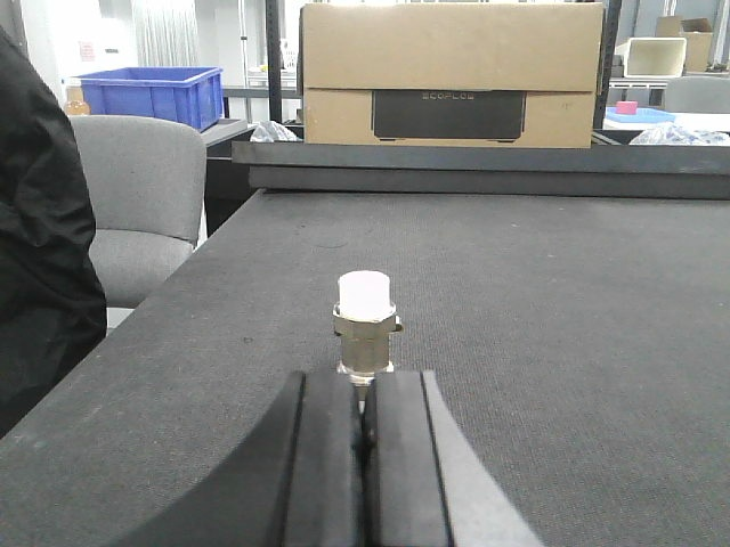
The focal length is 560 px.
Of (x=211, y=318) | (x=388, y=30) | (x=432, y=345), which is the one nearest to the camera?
(x=432, y=345)

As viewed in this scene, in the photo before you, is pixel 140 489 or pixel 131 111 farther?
pixel 131 111

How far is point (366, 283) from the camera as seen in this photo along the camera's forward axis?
0.344 m

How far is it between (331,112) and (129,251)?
0.534 m

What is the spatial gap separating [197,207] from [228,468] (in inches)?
42.58

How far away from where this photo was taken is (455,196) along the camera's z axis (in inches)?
35.33

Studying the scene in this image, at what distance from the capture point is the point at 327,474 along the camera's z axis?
76 mm

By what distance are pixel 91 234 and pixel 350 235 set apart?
1.057ft

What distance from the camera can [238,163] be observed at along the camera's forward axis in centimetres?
91.8

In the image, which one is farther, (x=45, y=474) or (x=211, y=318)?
(x=211, y=318)

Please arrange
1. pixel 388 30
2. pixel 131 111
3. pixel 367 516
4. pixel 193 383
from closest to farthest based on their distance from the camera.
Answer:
1. pixel 367 516
2. pixel 193 383
3. pixel 388 30
4. pixel 131 111

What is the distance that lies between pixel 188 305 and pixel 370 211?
0.360 meters

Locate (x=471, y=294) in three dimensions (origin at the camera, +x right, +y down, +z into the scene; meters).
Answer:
(0.116, 0.046, 0.551)

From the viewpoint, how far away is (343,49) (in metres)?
0.867

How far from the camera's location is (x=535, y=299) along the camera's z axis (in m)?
0.544

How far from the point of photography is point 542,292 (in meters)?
0.558

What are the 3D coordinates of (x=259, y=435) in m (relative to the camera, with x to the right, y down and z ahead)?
(-0.014, 0.029, 0.085)

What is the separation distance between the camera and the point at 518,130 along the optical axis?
893mm

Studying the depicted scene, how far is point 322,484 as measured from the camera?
74 mm

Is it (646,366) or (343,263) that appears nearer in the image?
(646,366)

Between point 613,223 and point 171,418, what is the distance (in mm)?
634

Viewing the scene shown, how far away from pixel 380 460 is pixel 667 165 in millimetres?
948

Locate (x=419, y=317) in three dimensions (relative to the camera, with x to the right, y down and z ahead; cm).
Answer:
(5.9, 6.3, 50.5)
